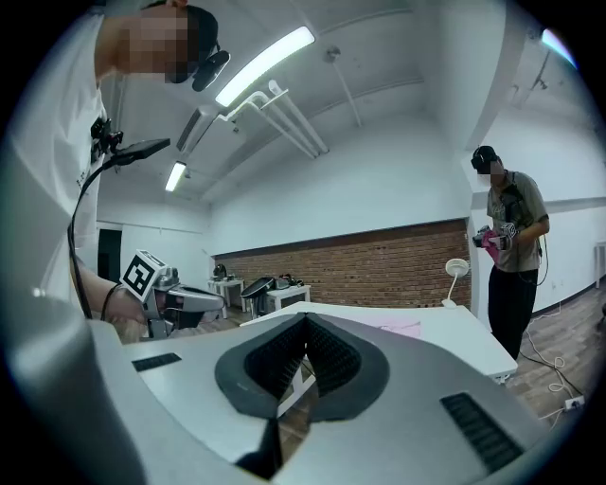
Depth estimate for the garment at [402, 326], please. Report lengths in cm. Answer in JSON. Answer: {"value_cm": 54.3}
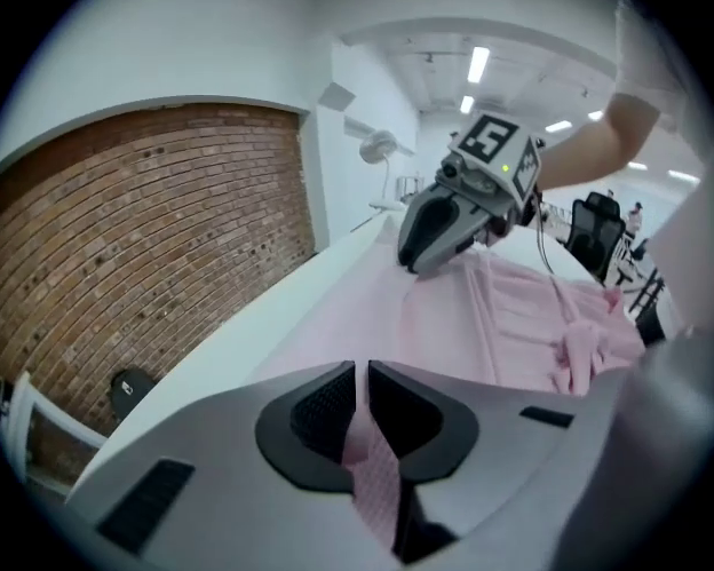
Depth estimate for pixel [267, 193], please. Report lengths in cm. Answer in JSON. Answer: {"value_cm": 108.4}
